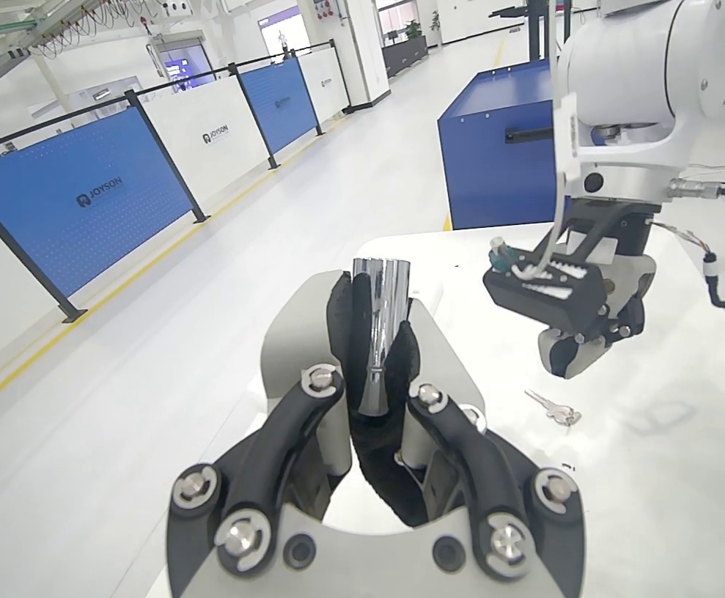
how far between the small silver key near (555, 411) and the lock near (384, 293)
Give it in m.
Around 0.35 metres, point to point.
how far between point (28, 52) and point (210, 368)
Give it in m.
Around 6.41 metres, point to point.
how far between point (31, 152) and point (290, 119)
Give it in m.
Around 3.11 metres, point to point.
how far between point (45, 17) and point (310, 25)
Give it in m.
Around 3.84 metres, point to point.
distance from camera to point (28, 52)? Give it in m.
It's 4.73 metres away.
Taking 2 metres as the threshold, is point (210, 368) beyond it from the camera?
Nope.
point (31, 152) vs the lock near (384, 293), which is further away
Point (31, 152) is the farther one.
